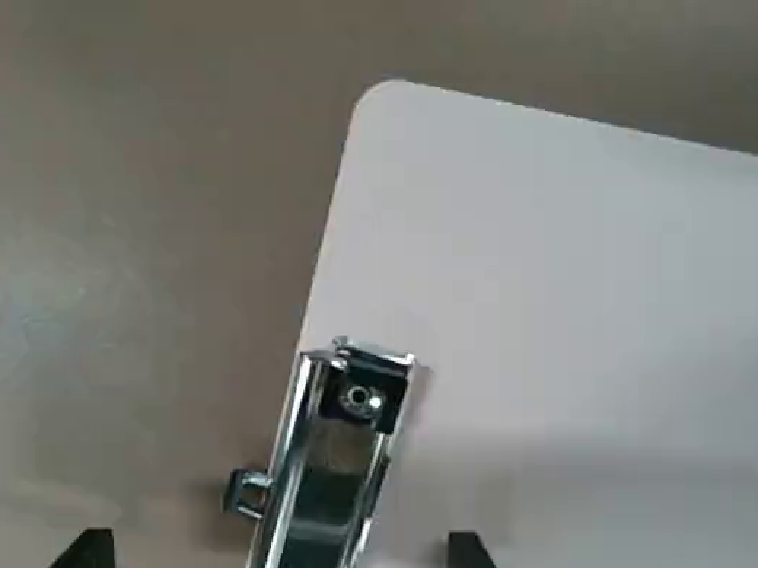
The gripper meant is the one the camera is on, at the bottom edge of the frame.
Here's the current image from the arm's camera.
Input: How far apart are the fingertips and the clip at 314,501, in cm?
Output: 1.5
